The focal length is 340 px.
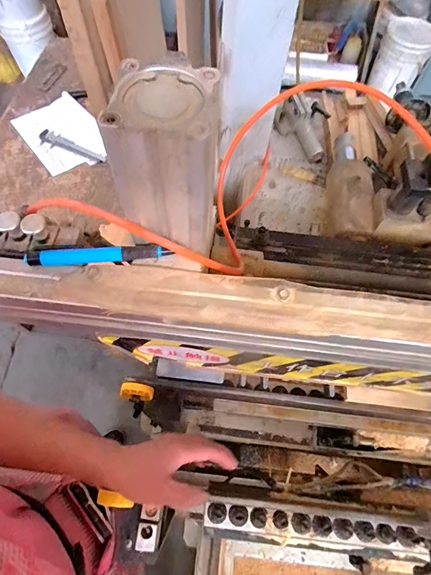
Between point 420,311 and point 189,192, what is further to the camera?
point 420,311

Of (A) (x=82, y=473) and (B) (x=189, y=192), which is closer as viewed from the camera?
(B) (x=189, y=192)

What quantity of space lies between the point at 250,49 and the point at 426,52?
2.183m

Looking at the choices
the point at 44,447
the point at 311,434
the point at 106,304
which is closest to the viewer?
the point at 106,304

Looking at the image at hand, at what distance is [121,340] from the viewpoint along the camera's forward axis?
359mm

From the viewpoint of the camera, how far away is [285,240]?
0.555 m

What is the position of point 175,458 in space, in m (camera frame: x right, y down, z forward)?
(-0.046, 0.196, 0.389)

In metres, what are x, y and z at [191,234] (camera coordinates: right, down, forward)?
(-0.019, -0.043, 0.275)

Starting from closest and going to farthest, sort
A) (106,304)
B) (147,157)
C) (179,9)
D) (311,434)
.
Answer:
(147,157)
(106,304)
(179,9)
(311,434)

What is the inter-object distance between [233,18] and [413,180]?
44.3cm

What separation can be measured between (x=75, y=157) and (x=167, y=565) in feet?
4.721

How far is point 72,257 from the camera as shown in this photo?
27.9 centimetres

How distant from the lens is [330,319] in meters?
0.277

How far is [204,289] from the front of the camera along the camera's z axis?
0.926 ft

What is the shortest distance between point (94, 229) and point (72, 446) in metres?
0.248

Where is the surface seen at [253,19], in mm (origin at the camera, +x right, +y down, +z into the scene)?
(65, -456, 578)

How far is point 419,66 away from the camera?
2135 mm

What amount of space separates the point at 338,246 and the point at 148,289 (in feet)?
1.275

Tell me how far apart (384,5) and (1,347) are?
2934 millimetres

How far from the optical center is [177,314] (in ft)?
0.907

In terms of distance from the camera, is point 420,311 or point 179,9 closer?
point 420,311

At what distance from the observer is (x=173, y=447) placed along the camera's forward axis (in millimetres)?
398

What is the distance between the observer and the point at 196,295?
10.98 inches
